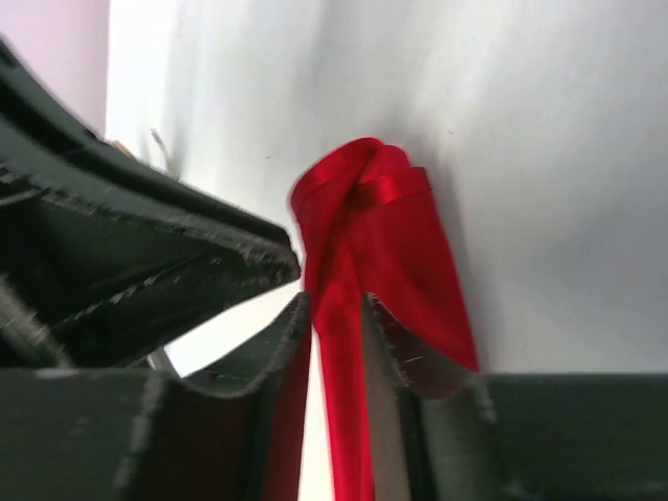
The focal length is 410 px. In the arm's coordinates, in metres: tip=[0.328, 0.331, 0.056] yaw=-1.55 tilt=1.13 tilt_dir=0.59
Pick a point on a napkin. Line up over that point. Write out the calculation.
Napkin: at (390, 239)
Going straight down, the gripper lands at: (408, 290)
Gap right in the image ≈ 0.006 m (measured in the arm's xy plane; from this camera angle, the point appears left of the landing spot)
Gap up in the image ≈ 0.022 m
Image right, in the arm's axes = (cos(yaw), sin(yaw)) = (cos(-1.55), sin(-1.55)) = (0.021, -1.000)
Image up, in the arm's axes = (-sin(yaw), cos(yaw)) = (1.000, 0.021)
Move = gap right × image right + gap up × image up = 0.006 × (0.021, -1.000) + 0.022 × (1.000, 0.021) = (0.022, -0.006) m
New position = tip + move = (0.328, 0.331) + (0.022, -0.006) = (0.350, 0.325) m
Length of the move = √(0.022² + (-0.006)²) = 0.023 m
Lined up to begin with (within 0.02 m)? 0.023 ≥ 0.02, so no
